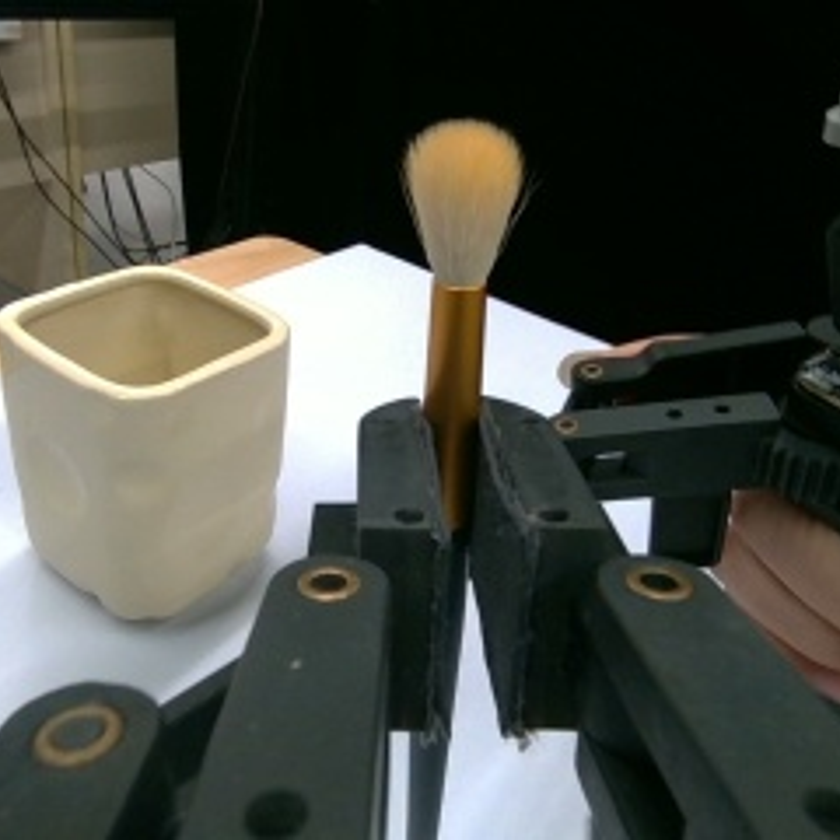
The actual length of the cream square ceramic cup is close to one hundred thirty-four millimetres.
